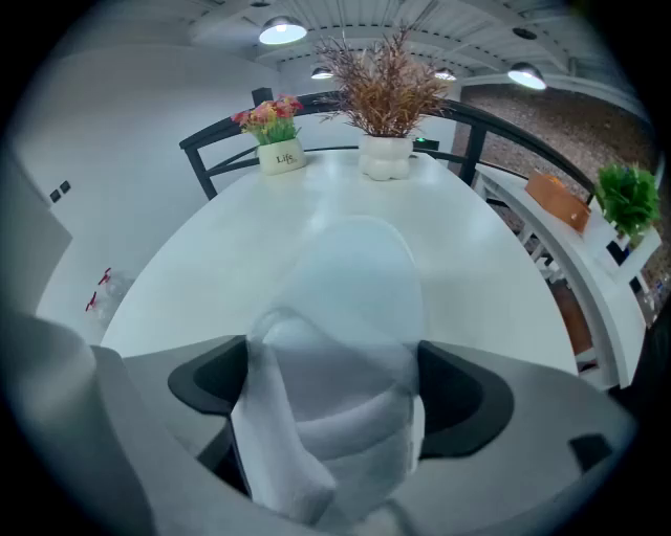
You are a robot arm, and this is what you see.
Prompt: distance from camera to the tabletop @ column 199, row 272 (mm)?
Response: ~192 mm

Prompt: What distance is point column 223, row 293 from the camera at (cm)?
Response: ~16.1 cm

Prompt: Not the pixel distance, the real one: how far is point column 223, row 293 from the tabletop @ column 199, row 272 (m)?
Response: ~0.080 m

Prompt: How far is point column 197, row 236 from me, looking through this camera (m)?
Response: ~0.266 m

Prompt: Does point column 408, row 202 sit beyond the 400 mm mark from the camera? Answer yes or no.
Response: no

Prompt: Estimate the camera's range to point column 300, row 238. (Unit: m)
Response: ~0.205 m

